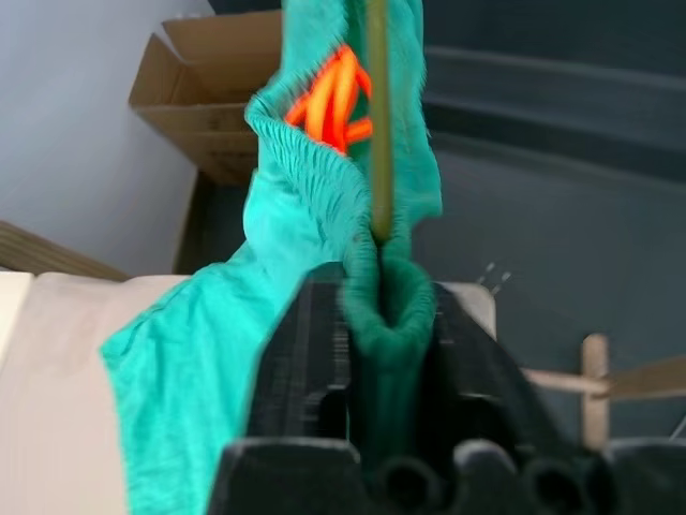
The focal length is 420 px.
whats closer to the camera the surface at (333,93) or the surface at (310,442)
Format: JSON
Answer: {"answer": "surface at (310,442)"}
depth check: the surface at (345,106) vs the surface at (317,305), which is farther
Format: JSON
Answer: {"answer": "surface at (345,106)"}
Now find how far the surface at (317,305) is from the surface at (333,93). [inches] A rough figure will do. Format: JSON
Answer: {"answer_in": 4}
